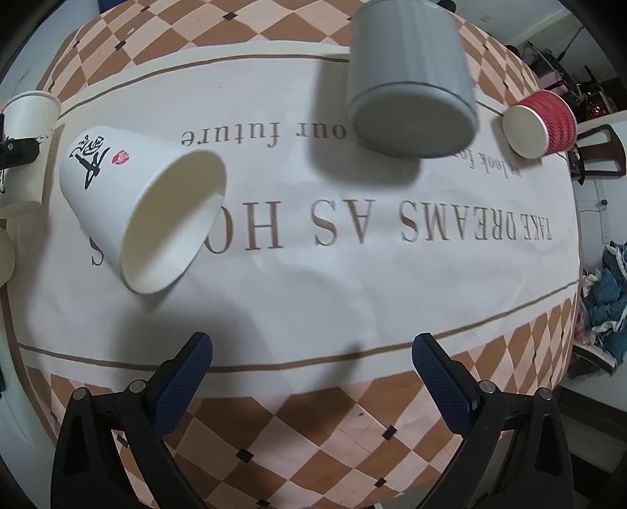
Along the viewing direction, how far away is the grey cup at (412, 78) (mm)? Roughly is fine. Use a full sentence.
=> From where the picture was taken, the grey cup at (412, 78) is about 79 millimetres away.
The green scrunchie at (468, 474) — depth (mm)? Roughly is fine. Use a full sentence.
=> I can't tell, because I don't see any green scrunchie.
